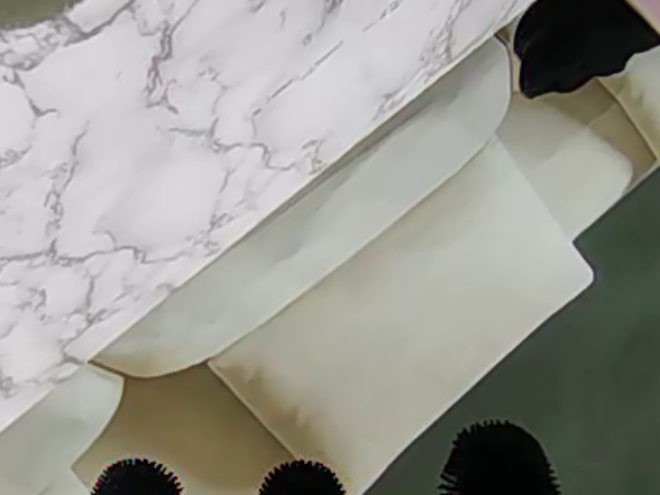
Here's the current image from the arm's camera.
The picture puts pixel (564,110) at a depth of 79.0 cm.
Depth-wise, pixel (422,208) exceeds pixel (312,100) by 30.8 cm.
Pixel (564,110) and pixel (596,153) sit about 4.9 cm from each other.
